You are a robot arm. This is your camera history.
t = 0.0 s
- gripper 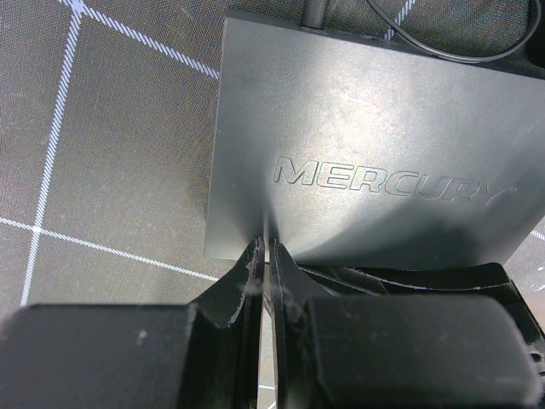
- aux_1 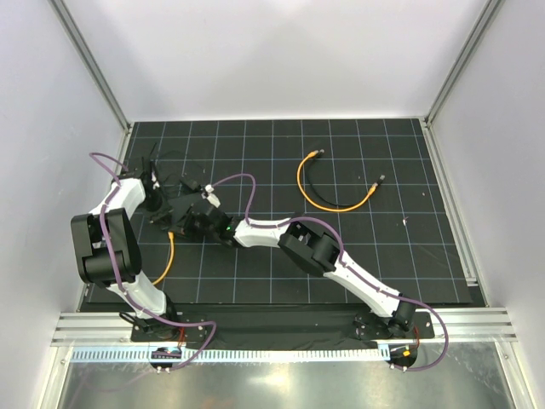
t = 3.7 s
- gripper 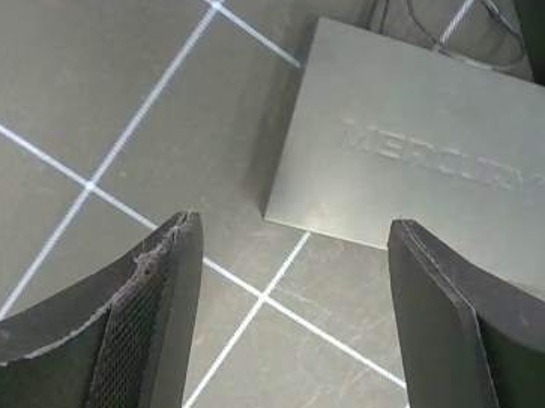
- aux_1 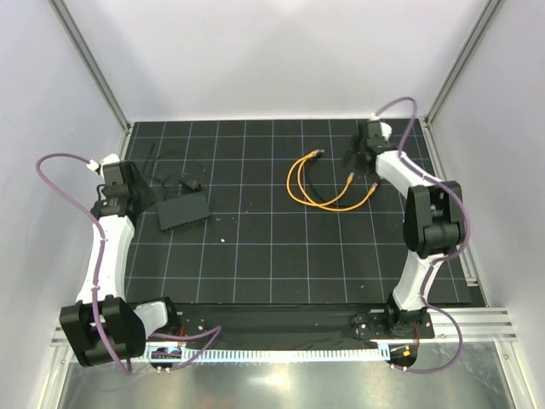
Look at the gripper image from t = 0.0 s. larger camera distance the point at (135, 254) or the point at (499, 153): point at (135, 254)
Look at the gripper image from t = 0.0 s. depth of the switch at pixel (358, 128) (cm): 12.3
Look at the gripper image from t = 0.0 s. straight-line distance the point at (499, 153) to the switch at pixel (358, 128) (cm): 6.2
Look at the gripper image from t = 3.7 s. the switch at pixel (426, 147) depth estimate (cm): 28.7
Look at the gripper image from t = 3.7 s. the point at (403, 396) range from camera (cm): 32.8
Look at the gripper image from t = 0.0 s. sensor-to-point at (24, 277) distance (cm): 18.2
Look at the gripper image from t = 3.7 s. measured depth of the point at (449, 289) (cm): 9.4
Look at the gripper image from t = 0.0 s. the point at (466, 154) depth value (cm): 13.3
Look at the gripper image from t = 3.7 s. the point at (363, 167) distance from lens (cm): 28.5
